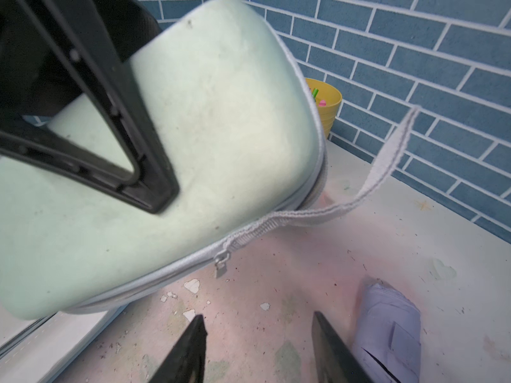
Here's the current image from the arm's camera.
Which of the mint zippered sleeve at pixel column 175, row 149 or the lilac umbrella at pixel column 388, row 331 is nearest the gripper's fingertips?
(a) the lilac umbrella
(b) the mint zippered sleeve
b
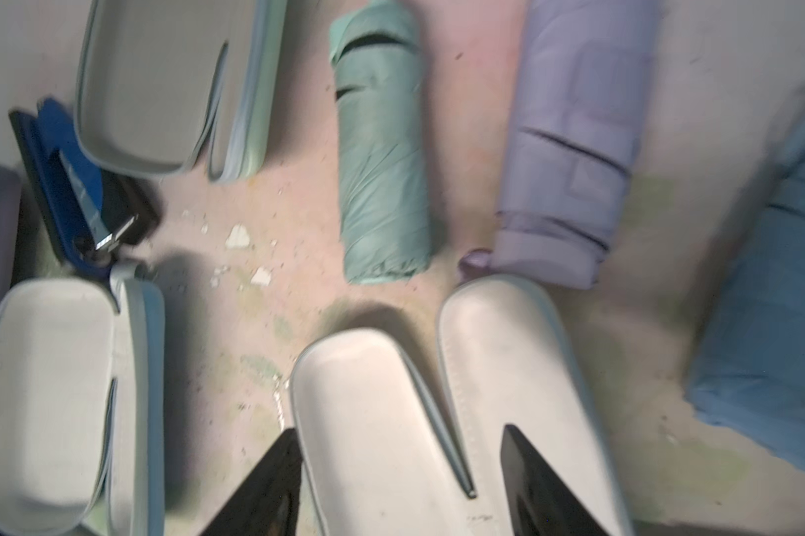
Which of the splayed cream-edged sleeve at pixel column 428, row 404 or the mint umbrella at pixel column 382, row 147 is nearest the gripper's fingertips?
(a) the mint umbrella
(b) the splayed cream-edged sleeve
b
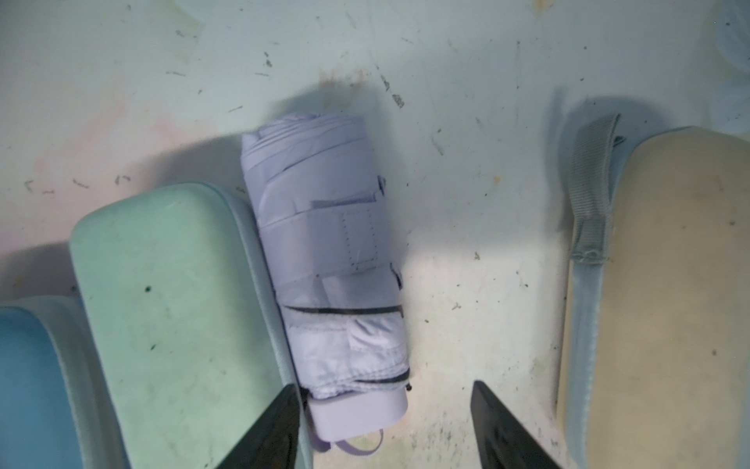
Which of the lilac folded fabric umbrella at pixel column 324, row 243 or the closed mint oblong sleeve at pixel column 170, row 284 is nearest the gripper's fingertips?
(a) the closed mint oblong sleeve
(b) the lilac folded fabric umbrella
b
